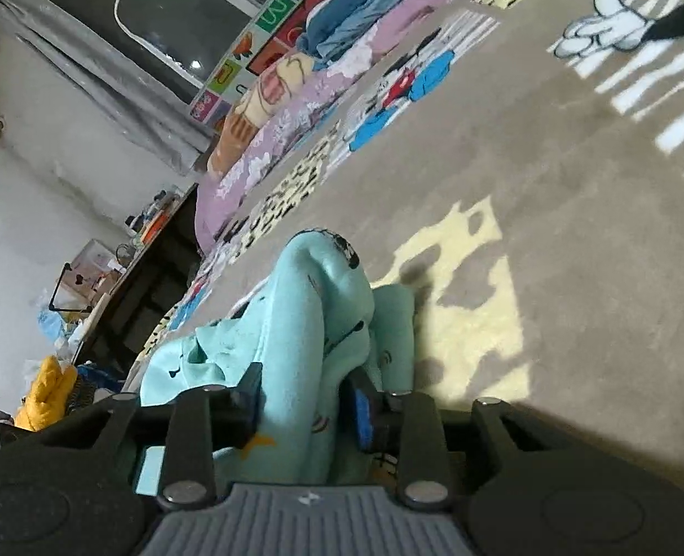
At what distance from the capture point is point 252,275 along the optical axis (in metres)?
0.50

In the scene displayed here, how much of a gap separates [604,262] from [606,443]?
2.42 inches

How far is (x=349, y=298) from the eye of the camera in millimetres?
142

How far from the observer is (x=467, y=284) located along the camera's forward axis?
17.2 cm

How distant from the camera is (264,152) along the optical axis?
3.958 ft

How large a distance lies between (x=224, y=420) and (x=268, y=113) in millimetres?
1272

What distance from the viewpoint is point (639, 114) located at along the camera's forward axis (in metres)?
0.13

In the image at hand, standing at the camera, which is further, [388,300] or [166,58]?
[166,58]

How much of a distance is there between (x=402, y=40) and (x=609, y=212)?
36.87 inches

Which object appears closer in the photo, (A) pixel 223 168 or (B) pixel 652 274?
(B) pixel 652 274

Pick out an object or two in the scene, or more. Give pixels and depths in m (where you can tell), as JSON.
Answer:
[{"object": "yellow garment", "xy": [46, 389], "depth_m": 0.502}, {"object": "cluttered dark desk", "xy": [146, 262]}]

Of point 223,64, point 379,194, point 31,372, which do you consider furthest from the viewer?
point 223,64

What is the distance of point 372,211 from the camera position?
12.38 inches

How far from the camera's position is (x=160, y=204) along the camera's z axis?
6.026 ft

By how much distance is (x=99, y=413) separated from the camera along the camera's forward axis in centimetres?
7.4

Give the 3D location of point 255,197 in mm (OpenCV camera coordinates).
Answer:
(-237, -223, 1101)

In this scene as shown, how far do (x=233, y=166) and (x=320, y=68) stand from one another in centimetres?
48.0

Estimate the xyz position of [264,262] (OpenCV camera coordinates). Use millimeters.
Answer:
(-93, -19, 491)
